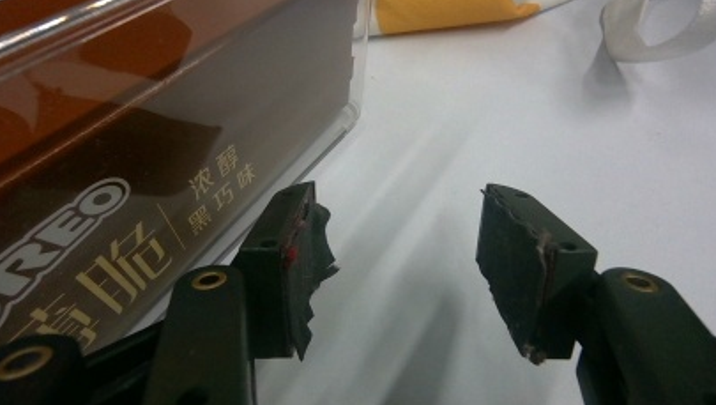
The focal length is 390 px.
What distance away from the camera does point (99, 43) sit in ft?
0.200

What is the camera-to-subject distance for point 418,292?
0.119 m

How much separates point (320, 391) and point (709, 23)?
18.8 cm

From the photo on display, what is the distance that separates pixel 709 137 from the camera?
168 mm

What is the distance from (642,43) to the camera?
16.5cm

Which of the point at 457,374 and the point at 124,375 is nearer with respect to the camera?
the point at 124,375

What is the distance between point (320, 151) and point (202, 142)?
0.060 metres

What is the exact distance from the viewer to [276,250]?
6.9 cm

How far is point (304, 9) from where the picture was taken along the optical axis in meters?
0.100

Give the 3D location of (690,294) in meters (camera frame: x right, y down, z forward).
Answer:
(0.110, 0.030, 0.124)

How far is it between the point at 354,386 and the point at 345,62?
0.103 meters

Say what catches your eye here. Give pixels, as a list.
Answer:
- clear box (167,122)

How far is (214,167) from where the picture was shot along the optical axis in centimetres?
9.8

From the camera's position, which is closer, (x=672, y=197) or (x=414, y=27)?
(x=672, y=197)

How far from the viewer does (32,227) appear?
0.065 meters

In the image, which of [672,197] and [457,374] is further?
[672,197]

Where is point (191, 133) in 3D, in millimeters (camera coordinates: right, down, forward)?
(-37, -15, 86)

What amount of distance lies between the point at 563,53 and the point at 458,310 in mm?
157
